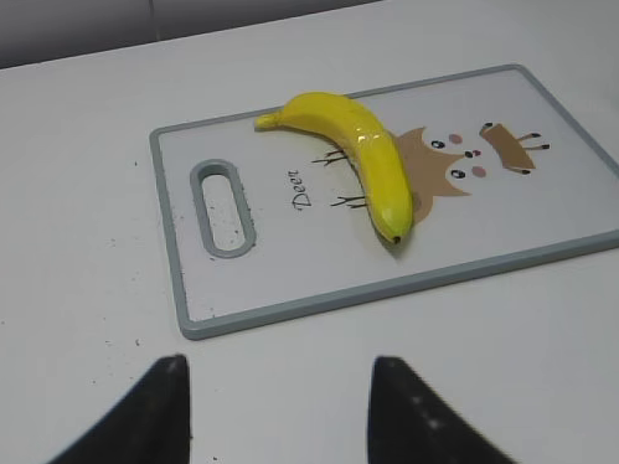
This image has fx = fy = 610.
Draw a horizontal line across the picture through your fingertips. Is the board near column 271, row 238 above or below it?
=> above
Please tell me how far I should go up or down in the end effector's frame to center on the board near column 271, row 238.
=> 8.7 centimeters down
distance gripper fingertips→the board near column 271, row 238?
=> approx. 33.1 centimeters
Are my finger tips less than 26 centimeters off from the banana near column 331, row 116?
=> no
